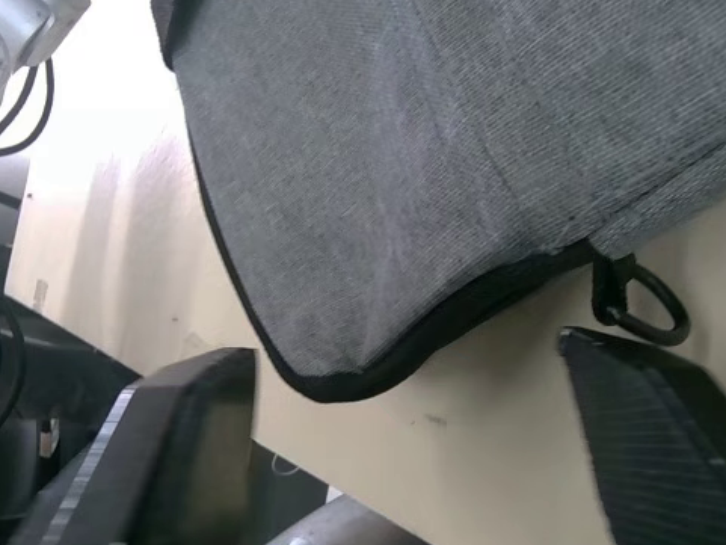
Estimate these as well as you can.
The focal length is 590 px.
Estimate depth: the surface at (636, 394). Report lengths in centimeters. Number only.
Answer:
8.2
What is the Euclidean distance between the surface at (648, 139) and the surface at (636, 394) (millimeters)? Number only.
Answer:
34
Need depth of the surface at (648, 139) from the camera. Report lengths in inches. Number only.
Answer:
3.0
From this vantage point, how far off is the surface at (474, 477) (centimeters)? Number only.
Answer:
14.2
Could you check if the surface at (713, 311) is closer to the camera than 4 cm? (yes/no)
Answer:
No
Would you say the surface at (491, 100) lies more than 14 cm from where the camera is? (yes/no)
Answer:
No
